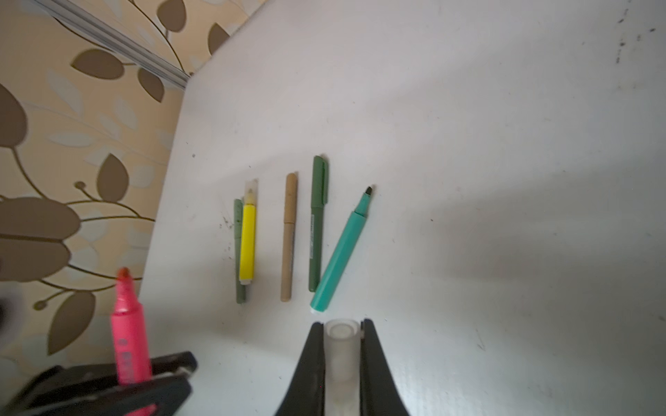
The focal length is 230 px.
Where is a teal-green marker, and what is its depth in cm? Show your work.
Position in the image: (342, 260)
Opposite edges: (316, 310), (371, 188)
Size in pixels = sqrt((371 - 316)^2 + (310 - 188)^2) = 134 px
True size ≈ 11.8 cm
Depth = focal length * true size / size in pixels = 230 * 11.8 / 134 = 20.3 cm
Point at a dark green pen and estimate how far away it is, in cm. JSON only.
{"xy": [316, 224], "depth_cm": 24.7}
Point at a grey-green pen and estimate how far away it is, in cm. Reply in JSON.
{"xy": [238, 252], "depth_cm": 30.9}
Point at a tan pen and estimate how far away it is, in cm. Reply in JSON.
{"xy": [289, 238], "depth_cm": 26.3}
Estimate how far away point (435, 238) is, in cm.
18.2
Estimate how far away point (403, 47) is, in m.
0.245
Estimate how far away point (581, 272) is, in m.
0.133
